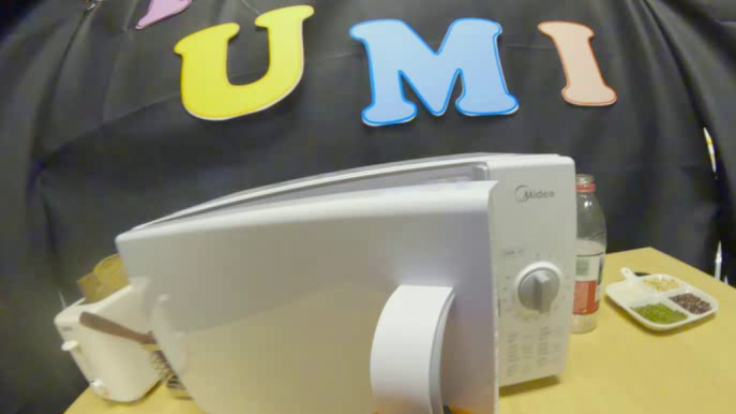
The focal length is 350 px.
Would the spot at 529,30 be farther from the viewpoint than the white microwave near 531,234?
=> Yep.
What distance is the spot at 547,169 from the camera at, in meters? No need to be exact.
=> 0.25 m.
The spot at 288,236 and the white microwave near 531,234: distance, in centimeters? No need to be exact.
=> 20 cm.
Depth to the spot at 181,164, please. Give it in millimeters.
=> 744 mm.
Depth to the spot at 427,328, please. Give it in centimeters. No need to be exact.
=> 10 cm.
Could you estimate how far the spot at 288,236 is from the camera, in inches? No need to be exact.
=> 5 in.
